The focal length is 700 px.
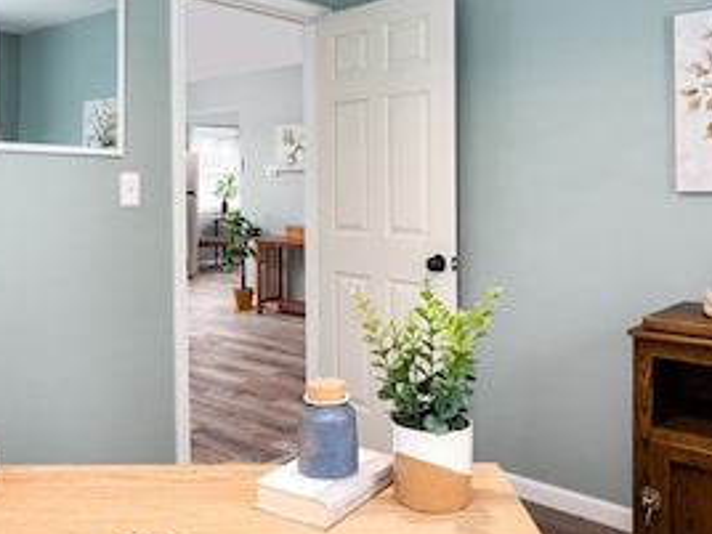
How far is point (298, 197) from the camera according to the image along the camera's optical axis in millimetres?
7034

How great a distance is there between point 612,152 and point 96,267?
76.6 inches

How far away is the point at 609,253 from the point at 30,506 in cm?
216

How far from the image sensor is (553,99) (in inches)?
109

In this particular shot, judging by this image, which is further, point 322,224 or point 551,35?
point 322,224

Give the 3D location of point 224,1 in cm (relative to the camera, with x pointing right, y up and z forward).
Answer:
(-58, 117, 292)

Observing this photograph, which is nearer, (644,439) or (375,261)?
(644,439)

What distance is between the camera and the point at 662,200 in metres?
2.58

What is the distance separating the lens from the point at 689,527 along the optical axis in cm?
226

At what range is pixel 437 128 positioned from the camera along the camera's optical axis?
2885 mm

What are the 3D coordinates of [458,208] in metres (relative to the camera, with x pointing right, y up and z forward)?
(0.43, 0.27, 3.06)

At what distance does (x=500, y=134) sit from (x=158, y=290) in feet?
5.00

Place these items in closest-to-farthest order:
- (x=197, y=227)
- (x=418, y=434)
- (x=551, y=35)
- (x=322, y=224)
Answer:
(x=418, y=434), (x=551, y=35), (x=322, y=224), (x=197, y=227)

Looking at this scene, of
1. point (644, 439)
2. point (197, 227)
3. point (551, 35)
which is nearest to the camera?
point (644, 439)

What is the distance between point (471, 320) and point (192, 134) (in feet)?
25.8

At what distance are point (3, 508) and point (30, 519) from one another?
7cm

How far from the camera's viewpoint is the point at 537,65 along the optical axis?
2.79m

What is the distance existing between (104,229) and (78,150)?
1.01 feet

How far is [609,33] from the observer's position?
2.61 metres

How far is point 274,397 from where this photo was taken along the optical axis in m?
4.37

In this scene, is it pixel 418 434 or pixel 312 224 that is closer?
pixel 418 434

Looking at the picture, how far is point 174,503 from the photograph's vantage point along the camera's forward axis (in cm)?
125

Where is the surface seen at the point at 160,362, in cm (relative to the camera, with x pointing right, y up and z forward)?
(-77, -36, 275)
